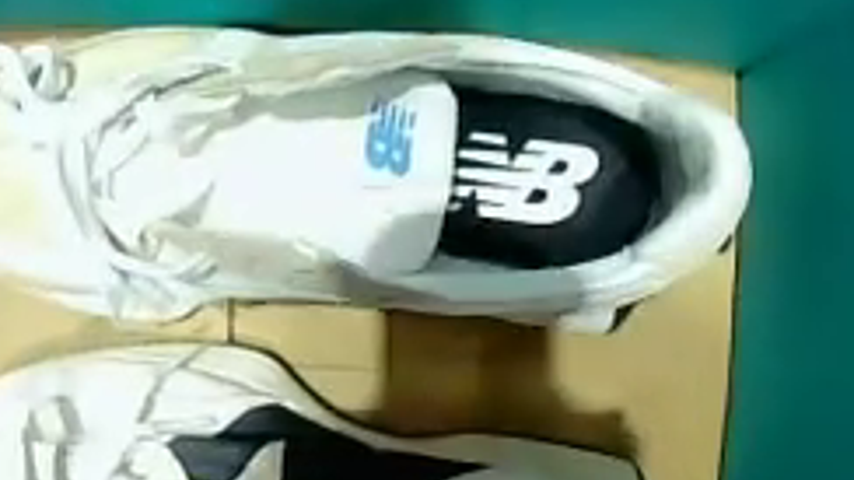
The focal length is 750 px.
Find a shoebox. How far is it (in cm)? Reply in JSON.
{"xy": [638, 394], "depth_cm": 30.5}
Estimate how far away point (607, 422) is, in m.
0.303
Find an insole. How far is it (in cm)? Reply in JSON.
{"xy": [554, 187], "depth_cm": 22.8}
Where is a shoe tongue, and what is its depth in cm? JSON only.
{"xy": [344, 169], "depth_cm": 22.3}
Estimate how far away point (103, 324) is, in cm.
28.2
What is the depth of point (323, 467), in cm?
21.8
